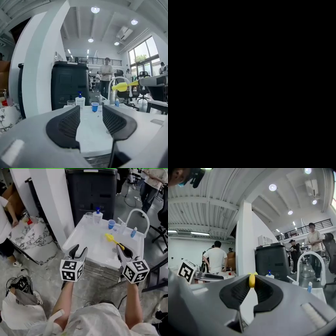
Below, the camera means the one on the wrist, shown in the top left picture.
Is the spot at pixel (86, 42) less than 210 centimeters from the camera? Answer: No
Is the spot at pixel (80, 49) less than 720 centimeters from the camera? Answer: Yes
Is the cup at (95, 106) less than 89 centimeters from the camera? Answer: Yes
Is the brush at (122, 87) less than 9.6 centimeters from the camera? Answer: No
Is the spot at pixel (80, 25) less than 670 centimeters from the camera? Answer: Yes
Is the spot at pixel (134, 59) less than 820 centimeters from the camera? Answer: Yes
